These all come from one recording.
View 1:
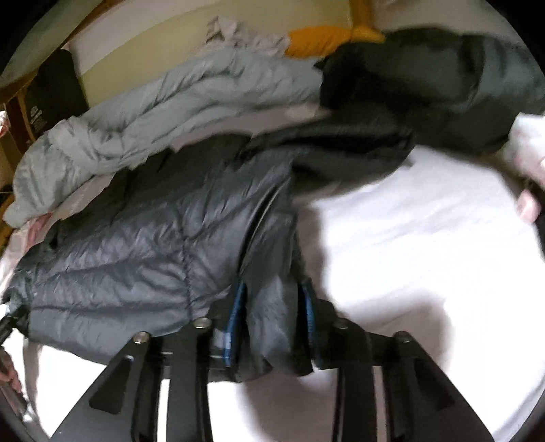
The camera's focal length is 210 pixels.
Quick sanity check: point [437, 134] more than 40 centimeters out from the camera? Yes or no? no
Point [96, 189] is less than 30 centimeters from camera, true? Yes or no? no
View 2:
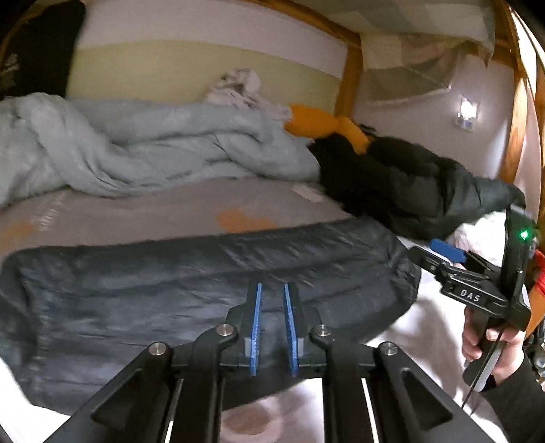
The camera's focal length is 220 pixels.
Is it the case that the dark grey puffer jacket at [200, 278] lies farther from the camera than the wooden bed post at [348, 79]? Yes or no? no
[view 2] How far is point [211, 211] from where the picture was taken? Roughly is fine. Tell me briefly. Looks like 49 centimeters.
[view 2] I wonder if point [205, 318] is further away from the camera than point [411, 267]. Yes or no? no
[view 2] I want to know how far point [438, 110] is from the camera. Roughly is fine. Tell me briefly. Approximately 67 centimeters.
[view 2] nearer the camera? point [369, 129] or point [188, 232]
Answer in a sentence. The closer one is point [188, 232].
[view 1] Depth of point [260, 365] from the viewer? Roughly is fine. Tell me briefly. Roughly 8 centimeters.
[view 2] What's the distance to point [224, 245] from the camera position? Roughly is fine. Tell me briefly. 24 centimeters.
